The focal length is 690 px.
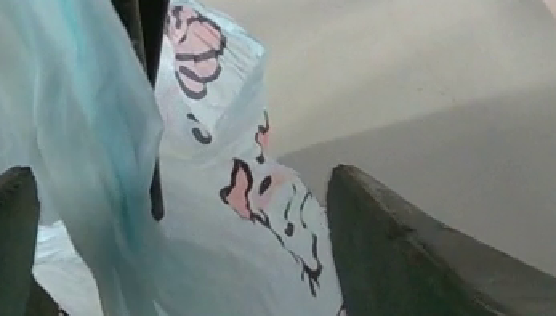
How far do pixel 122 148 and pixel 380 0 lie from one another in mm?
572

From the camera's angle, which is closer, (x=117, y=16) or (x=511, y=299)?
(x=511, y=299)

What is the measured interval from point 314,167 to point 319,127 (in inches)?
1.56

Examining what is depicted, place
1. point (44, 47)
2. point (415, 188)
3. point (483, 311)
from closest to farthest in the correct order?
point (483, 311)
point (44, 47)
point (415, 188)

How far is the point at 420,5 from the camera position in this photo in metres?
0.649

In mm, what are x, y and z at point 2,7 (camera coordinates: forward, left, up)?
(110, 47, 25)

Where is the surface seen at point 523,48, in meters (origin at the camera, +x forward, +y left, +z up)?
(0.602, -0.202, 0.093)

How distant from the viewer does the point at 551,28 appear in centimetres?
61.0

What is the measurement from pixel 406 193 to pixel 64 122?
0.445m

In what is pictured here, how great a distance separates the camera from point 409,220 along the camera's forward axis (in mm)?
113

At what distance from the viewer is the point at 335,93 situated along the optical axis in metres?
0.604

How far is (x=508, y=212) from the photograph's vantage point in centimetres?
52.0

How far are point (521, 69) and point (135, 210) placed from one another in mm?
520

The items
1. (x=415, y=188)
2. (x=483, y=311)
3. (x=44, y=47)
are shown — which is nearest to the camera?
(x=483, y=311)

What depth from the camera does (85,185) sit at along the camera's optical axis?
123 mm

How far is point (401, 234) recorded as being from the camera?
10.6 centimetres

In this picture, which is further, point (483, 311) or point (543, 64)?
point (543, 64)

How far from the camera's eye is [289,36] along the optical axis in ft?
2.133

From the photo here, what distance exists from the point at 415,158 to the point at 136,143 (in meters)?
0.453

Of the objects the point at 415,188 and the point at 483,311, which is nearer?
the point at 483,311

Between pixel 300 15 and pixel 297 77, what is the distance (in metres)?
0.079

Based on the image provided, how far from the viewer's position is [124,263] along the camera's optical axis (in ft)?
0.439

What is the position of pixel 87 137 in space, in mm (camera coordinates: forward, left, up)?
(118, 34, 4)
